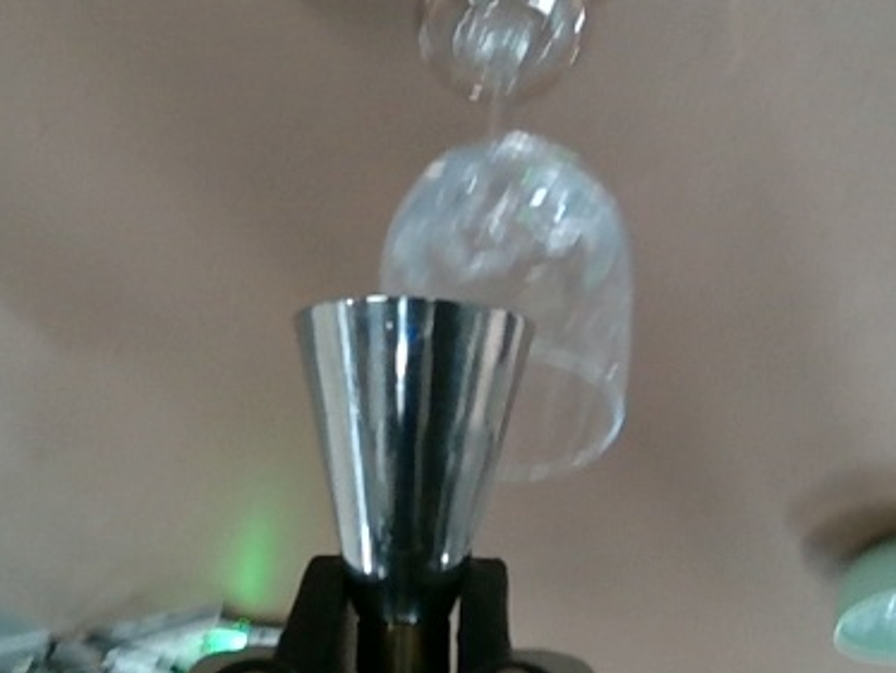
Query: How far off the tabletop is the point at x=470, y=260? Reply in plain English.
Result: It's 0.147 metres up.
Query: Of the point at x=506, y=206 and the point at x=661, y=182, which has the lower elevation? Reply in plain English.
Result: The point at x=661, y=182 is lower.
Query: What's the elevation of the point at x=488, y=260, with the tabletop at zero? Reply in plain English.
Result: It's 0.147 metres up.
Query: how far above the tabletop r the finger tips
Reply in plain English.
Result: The drop is 0.278 metres.
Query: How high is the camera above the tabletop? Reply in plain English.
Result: It's 0.342 metres up.
